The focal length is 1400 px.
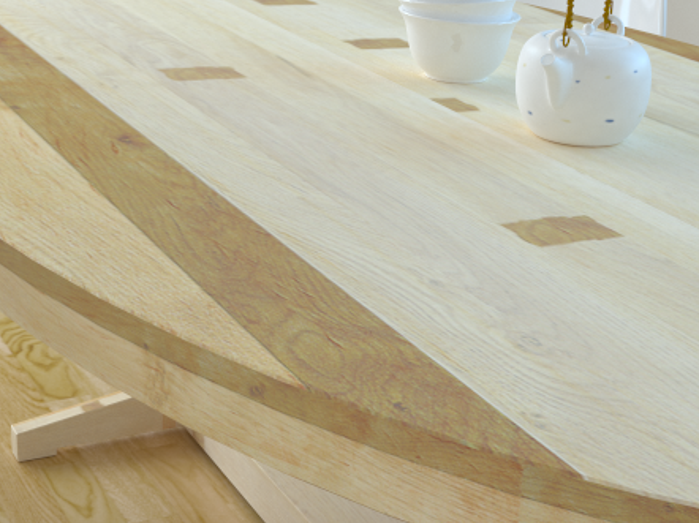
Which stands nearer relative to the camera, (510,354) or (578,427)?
(578,427)

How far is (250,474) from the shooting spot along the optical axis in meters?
2.15

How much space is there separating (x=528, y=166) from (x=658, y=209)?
0.16 m

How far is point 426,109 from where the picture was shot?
5.25 ft

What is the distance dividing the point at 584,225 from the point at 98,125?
0.53 metres

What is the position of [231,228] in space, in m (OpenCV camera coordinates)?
(-0.10, -0.03, 1.18)

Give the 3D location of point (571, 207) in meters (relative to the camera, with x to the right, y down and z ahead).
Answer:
(0.20, -0.05, 1.27)

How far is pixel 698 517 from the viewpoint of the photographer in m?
0.76

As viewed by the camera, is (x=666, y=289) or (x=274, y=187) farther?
(x=274, y=187)

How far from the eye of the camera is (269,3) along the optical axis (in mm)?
2191

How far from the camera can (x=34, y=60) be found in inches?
67.9

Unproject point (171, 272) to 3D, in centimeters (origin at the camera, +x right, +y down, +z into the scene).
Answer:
(-13, 1, 107)

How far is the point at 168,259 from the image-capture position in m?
1.10

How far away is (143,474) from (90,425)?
0.43ft

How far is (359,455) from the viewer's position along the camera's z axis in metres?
0.87

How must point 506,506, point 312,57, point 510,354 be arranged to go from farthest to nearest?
point 312,57 → point 510,354 → point 506,506

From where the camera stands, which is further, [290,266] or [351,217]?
[351,217]

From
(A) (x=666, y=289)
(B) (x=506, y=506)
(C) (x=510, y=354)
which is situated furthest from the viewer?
(A) (x=666, y=289)

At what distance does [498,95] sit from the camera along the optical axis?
5.54ft

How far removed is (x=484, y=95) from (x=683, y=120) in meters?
0.24

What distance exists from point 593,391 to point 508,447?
105 mm

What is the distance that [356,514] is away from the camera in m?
1.98

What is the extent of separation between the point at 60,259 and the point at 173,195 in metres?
0.19
